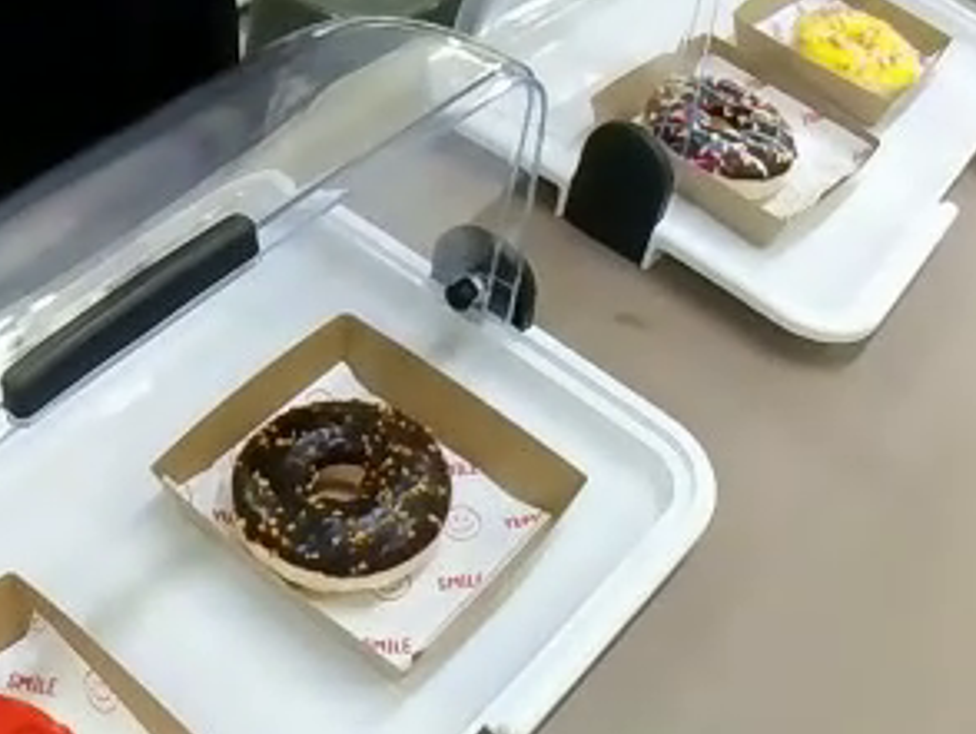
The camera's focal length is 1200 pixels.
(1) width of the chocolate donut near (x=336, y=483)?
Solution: Something like 3.5 in.
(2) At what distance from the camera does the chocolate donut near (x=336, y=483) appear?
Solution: 19.9 in from the camera.
